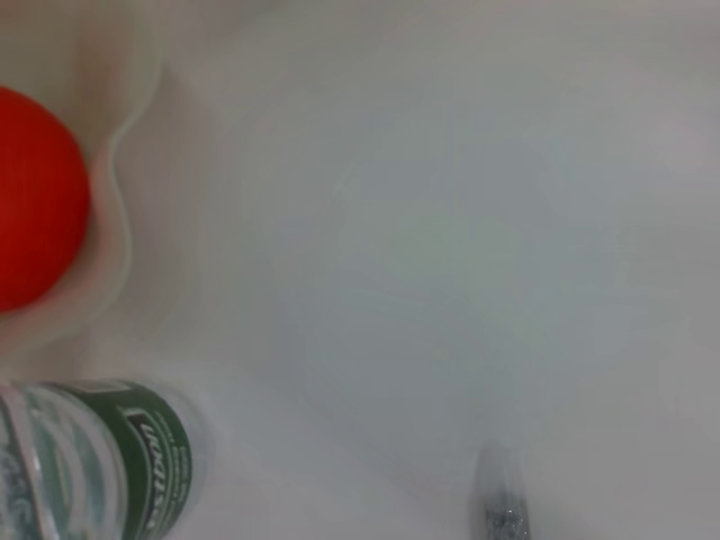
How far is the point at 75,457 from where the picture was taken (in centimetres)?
15.8

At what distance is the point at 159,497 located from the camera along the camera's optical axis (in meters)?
0.192

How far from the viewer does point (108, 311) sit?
257mm

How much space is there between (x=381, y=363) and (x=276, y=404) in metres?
0.041

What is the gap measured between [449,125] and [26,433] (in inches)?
6.91

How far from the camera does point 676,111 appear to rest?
0.818 feet

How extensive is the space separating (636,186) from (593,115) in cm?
3.0

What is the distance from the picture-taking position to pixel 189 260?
10.16 inches

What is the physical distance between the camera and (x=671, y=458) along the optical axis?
23.5cm

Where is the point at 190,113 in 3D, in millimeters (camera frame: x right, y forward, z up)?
(-62, 266, 62)

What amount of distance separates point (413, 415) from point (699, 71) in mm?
162

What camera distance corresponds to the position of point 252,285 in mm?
255

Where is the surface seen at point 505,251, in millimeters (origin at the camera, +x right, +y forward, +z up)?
(56, 249, 8)

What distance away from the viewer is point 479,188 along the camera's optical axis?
25.2 cm

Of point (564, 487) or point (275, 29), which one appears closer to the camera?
point (564, 487)

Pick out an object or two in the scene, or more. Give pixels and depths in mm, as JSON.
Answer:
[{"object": "bottle", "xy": [100, 473], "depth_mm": 163}]
